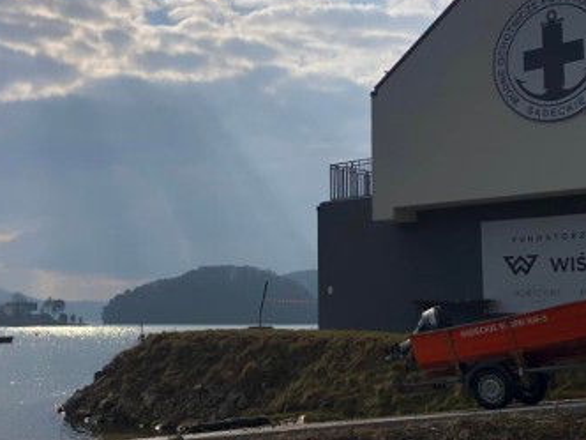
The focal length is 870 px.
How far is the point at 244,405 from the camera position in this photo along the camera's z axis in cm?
2720

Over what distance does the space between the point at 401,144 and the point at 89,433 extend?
1408 cm

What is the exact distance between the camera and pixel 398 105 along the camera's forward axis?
2717cm

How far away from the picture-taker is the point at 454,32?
85.2 feet

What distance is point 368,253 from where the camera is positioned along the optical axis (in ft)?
96.5

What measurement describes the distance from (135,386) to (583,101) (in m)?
19.2

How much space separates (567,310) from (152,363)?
21248 millimetres

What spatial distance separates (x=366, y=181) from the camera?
3120 centimetres

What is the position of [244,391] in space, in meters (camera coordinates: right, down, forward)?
(-1.56, 5.44, 27.93)

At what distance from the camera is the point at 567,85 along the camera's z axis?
76.9 ft

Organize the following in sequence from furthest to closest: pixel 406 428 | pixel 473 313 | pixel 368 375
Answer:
pixel 368 375 → pixel 473 313 → pixel 406 428

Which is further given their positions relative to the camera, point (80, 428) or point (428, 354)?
point (80, 428)

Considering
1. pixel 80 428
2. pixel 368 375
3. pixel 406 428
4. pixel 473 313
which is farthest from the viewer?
pixel 80 428

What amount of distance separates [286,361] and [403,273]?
4.70 meters

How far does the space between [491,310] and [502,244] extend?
196cm

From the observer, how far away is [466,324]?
17.0 metres

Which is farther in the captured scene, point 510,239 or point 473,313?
point 510,239

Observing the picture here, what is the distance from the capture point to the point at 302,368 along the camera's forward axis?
27135 millimetres

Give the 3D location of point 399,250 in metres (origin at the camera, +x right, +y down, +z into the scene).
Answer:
(3.44, 0.96, 28.38)

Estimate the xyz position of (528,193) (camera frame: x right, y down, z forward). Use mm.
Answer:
(6481, -738, 24229)

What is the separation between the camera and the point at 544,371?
16.4 meters

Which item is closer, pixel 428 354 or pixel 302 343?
pixel 428 354

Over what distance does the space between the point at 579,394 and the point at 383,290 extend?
1090cm
